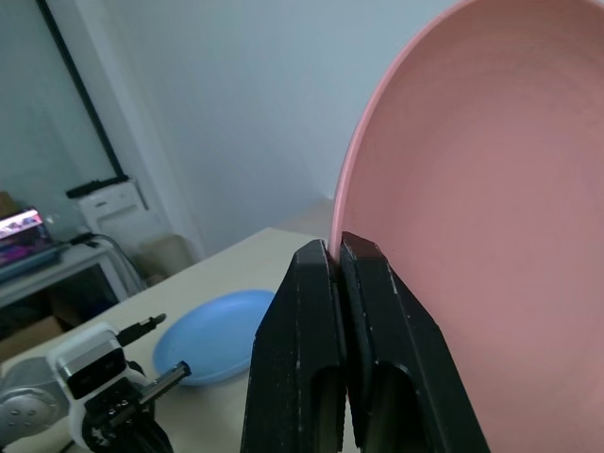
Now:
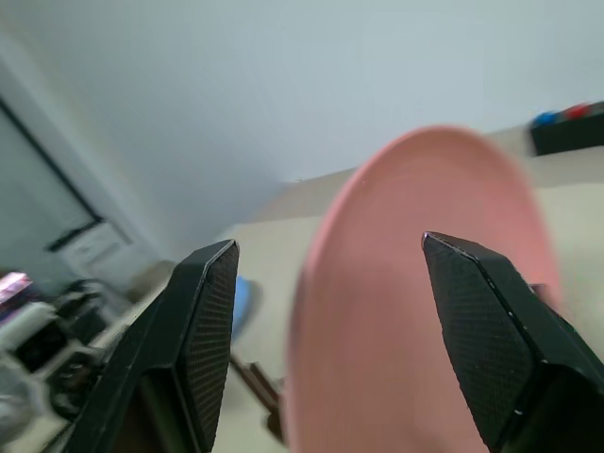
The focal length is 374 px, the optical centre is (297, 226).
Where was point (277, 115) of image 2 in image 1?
[341, 129]
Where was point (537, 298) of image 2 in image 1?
on the gripper
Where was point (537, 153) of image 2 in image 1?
out of view
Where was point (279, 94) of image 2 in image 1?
[350, 109]
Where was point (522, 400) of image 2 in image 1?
on the gripper
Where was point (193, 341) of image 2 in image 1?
on the gripper
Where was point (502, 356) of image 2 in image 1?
on the gripper
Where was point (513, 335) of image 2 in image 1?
on the gripper
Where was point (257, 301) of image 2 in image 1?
hidden
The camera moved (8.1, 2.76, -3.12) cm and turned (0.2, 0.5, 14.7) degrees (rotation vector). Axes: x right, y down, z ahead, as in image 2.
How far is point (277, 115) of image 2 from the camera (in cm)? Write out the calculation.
Same point in image 1: (341, 129)
Lens distortion: small
Without the rotation = (341, 129) rotated by (-0.2, -0.5, -14.7) degrees = (312, 123)
Parallax in x = 312 − 277 = 35 px
Pixels from centre = 312 − 297 = 15 px
Depth = (focal length × move right − pixels from centre × move ahead) / parallax = (374 × 8.1 − 15 × (-3.12)) / 35 = (3029.4 − (-46.8)) / 35 = 3076.2 / 35 = 87.9 cm
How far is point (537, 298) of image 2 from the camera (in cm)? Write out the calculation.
Same point in image 1: it moves with the camera, so can't triangulate
Estimated depth ≈ 6.6 cm
